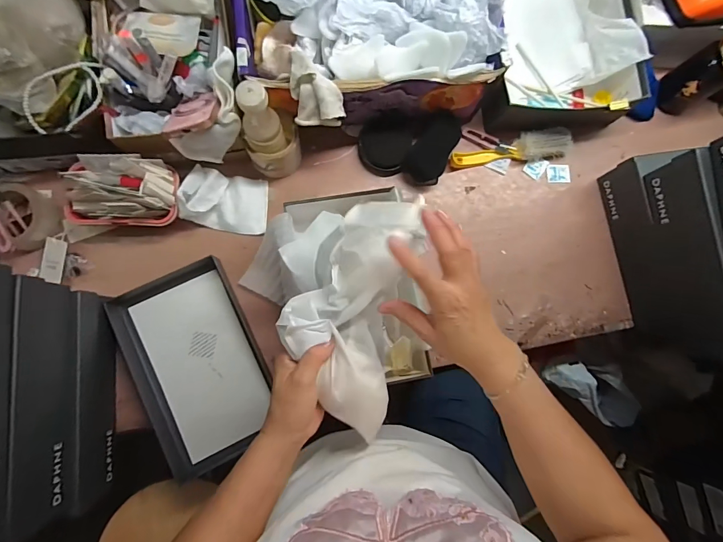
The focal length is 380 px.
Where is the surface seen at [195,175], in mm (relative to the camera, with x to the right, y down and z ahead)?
(-271, -156, 625)

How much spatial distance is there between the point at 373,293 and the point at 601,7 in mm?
728

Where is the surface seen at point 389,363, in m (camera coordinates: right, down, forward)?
(0.042, 0.140, 0.579)

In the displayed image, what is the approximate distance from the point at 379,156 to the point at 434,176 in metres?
0.106

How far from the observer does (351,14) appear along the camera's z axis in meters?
0.564

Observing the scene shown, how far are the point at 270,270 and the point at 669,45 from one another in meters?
0.831

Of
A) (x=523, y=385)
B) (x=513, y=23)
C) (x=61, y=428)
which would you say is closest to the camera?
(x=523, y=385)

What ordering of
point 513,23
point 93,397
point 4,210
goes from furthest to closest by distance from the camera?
point 513,23 > point 4,210 > point 93,397

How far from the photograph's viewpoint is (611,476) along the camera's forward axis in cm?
35.6

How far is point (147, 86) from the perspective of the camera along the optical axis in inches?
22.89

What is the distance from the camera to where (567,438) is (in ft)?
1.194

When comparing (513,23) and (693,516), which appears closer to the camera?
(513,23)

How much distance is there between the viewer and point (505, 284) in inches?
27.12

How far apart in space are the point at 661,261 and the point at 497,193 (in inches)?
11.21

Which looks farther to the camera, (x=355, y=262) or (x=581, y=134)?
(x=581, y=134)

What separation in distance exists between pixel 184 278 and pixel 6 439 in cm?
29.0

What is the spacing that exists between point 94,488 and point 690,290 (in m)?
0.934

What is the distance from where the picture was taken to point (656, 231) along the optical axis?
62.3cm

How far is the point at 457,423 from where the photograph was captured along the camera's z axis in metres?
0.613

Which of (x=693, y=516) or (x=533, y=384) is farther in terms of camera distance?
(x=693, y=516)

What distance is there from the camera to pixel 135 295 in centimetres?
62.5

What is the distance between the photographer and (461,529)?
28.0cm

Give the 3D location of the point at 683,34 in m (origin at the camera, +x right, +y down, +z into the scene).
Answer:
(0.572, -0.421, 0.682)
